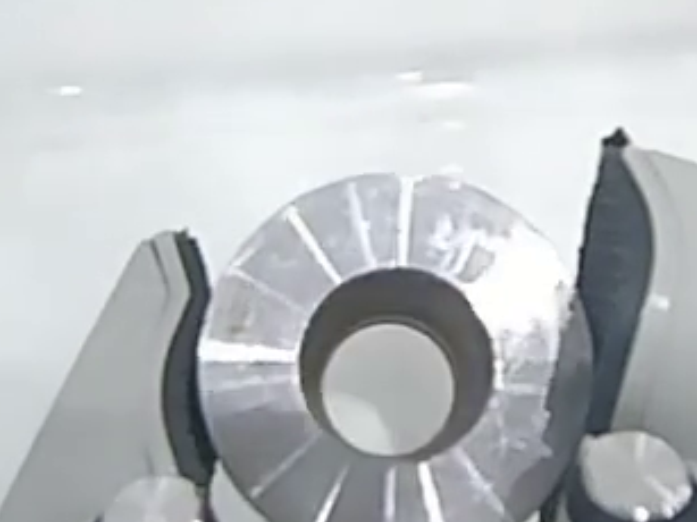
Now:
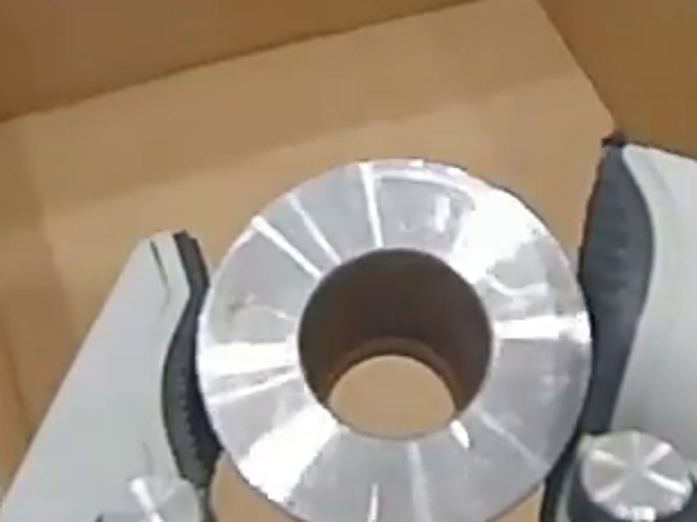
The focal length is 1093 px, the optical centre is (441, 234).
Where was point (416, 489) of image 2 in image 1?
moved
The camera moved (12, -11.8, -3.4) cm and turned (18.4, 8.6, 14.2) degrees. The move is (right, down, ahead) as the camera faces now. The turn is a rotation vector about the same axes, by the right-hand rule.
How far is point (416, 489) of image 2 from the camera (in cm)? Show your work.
Match in image 1: it moved, so can't triangulate
Depth ≈ 10.8 cm
